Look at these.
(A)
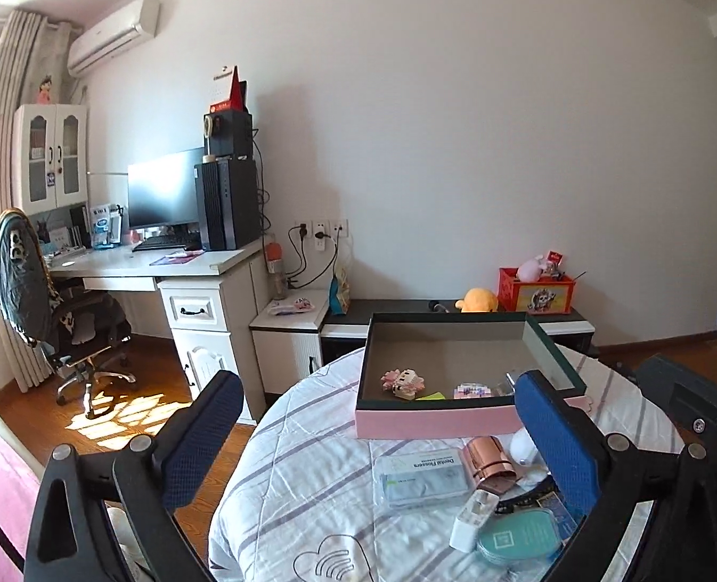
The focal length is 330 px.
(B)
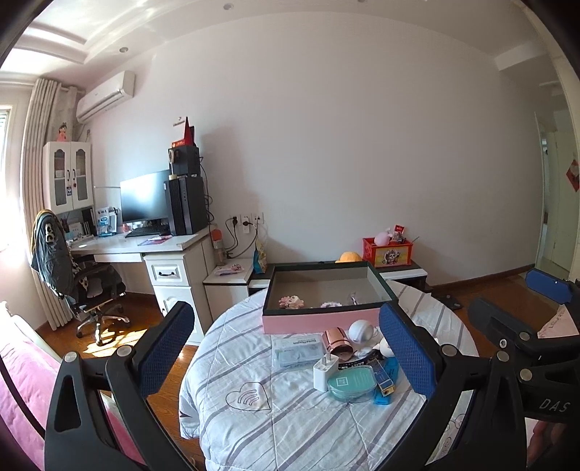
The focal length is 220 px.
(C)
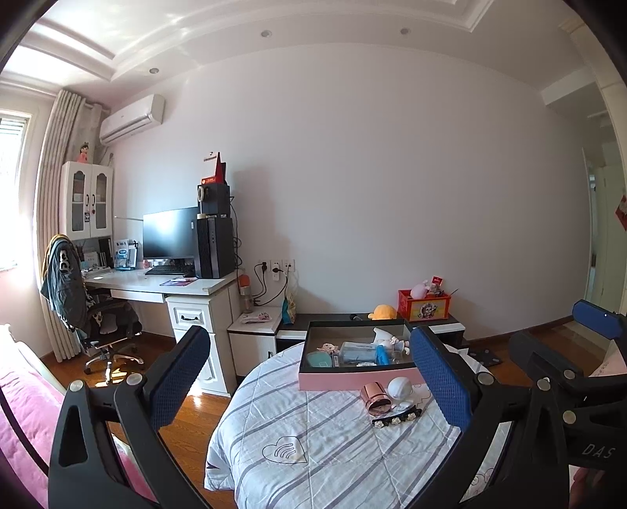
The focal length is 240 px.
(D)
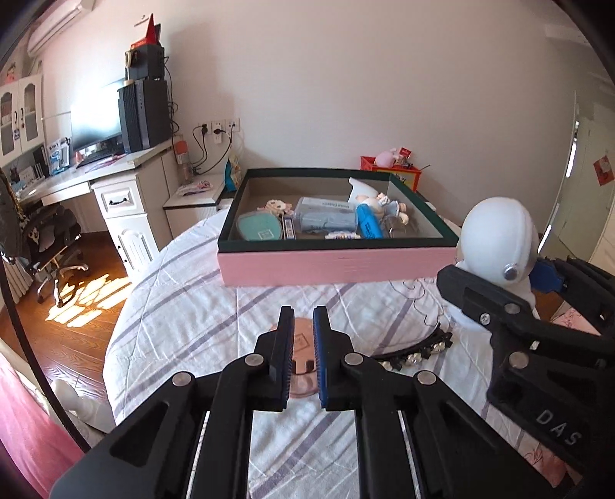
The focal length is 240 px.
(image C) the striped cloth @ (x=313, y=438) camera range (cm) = 30.8
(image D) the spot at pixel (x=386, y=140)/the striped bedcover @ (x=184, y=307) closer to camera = striped bedcover @ (x=184, y=307)
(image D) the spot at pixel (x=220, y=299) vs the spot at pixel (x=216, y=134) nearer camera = spot at pixel (x=220, y=299)
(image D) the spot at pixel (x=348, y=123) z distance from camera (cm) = 124.3
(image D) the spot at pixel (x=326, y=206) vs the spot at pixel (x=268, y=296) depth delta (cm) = 9.3
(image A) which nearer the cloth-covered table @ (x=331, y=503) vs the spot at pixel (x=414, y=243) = cloth-covered table @ (x=331, y=503)
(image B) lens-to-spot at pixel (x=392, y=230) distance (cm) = 159.1
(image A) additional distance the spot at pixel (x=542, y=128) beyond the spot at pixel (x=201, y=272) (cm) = 18.1
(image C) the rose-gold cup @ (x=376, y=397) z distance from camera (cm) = 35.9
